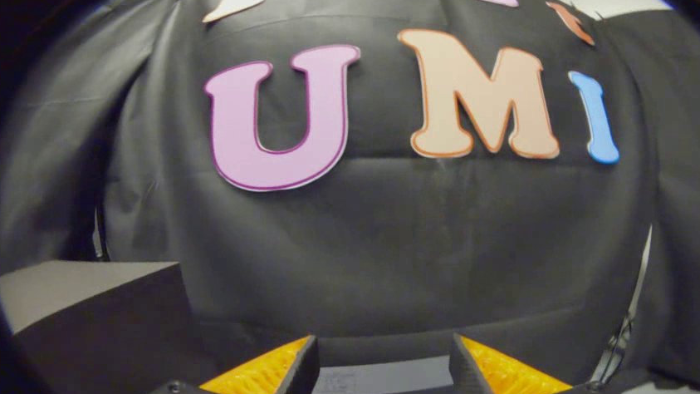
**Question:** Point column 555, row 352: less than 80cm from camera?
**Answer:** Yes

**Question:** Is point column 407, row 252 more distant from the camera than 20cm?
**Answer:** Yes

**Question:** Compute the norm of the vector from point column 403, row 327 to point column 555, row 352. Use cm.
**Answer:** It comes to 39.6cm.

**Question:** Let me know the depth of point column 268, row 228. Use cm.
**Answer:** It's about 41.0cm away.

